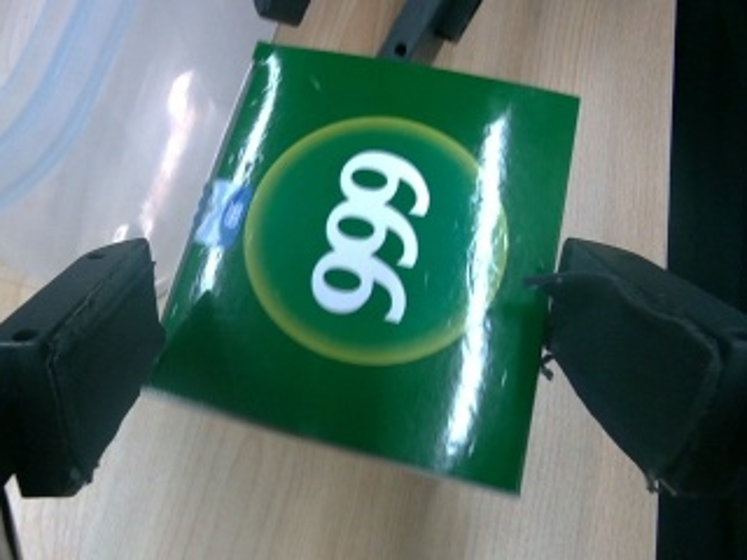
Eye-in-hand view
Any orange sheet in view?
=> No.
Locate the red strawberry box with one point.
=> The camera can't see the red strawberry box from here.
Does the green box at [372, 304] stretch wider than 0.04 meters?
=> Yes.
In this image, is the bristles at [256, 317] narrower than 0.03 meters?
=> I can't spot any bristles.
